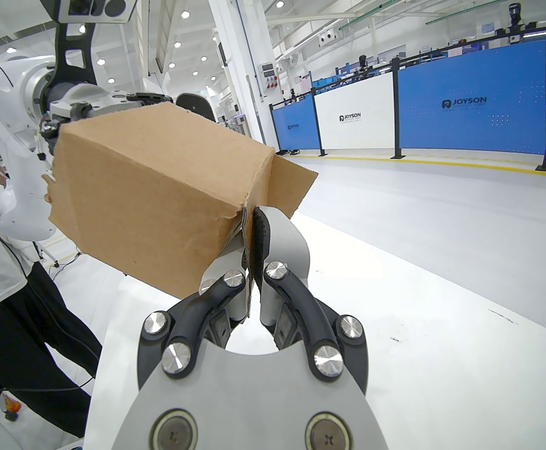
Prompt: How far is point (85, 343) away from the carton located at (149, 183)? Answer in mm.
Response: The distance is about 1093 mm.

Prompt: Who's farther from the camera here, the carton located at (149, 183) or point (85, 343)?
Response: The farther one is point (85, 343).

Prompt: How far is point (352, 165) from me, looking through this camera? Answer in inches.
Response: The depth is 120.5 in.

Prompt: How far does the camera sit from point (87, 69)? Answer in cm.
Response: Looks like 20.3 cm.

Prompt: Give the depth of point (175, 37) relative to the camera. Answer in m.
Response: About 4.581 m.

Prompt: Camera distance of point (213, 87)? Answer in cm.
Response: It's roughly 524.5 cm from the lens.

